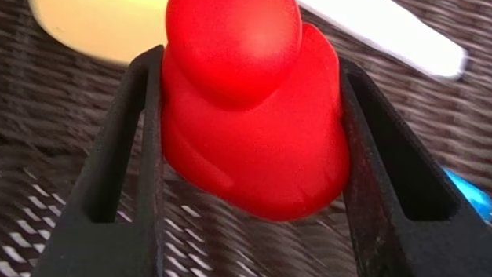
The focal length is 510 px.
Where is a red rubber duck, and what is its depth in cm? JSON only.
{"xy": [254, 140], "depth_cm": 11.5}
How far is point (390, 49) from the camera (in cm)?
17.9
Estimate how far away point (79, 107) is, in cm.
16.9
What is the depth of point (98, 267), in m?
0.081
